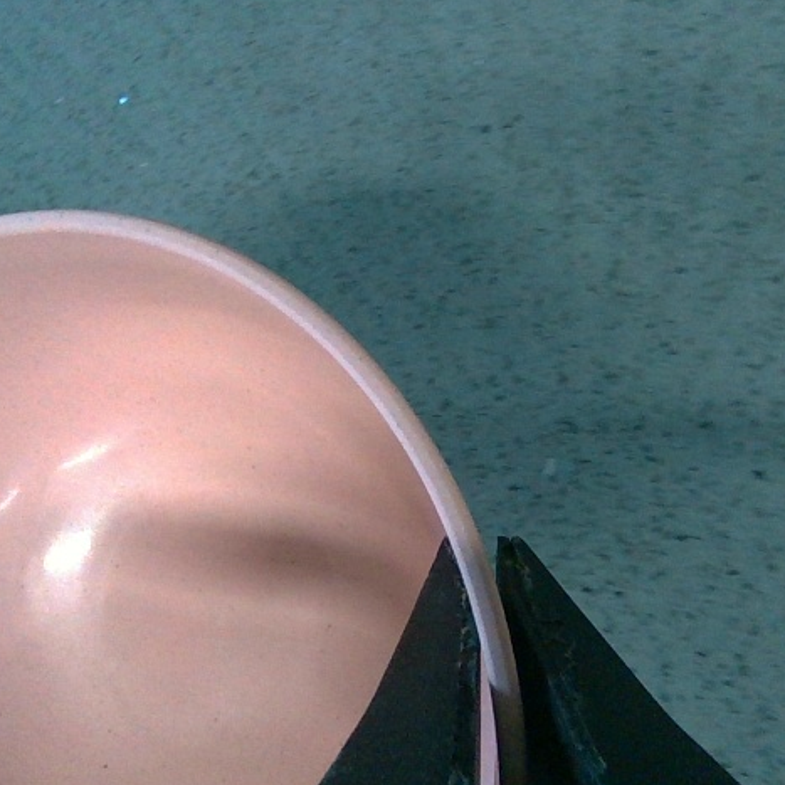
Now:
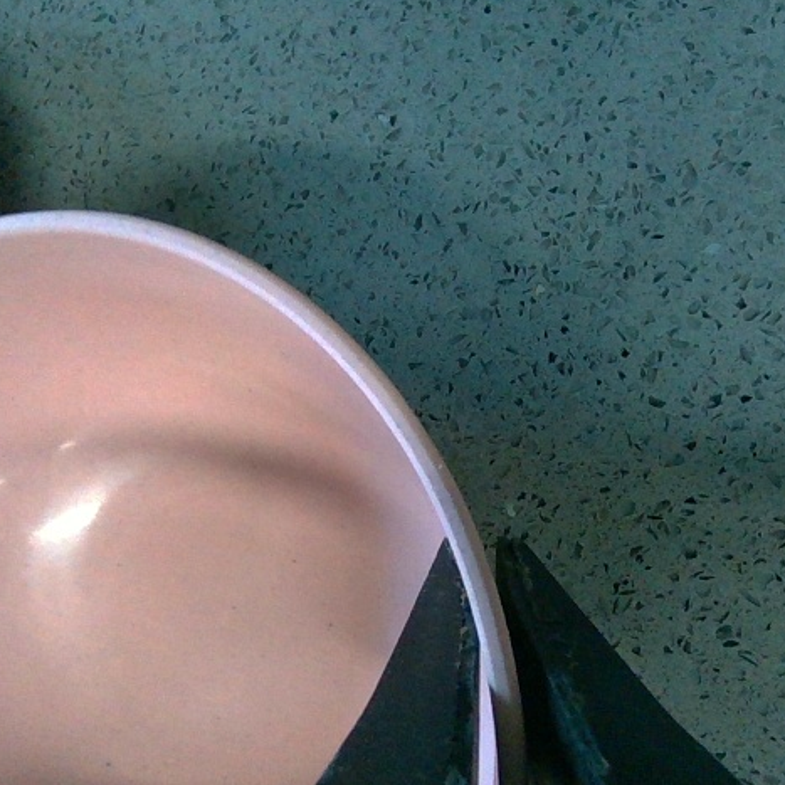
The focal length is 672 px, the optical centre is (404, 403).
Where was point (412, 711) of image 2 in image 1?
on the gripper
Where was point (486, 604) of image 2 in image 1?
on the gripper
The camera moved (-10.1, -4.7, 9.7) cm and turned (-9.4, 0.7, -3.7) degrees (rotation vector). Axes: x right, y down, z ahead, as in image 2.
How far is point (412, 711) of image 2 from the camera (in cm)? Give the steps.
Match in image 1: it moves with the camera, so can't triangulate
Estimated depth ≈ 6.5 cm
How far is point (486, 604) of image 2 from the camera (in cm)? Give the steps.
Match in image 1: it moves with the camera, so can't triangulate
Estimated depth ≈ 7.5 cm
